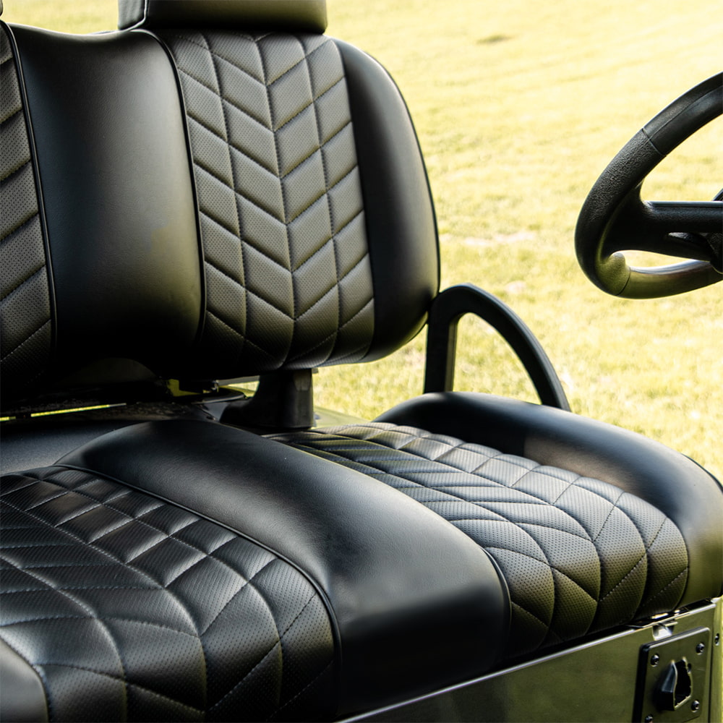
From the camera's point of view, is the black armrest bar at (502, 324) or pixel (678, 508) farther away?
black armrest bar at (502, 324)
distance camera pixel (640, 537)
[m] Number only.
1.166
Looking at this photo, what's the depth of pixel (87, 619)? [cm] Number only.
97.7
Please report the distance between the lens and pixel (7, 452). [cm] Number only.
134.3
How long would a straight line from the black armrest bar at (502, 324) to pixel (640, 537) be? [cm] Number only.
32.6
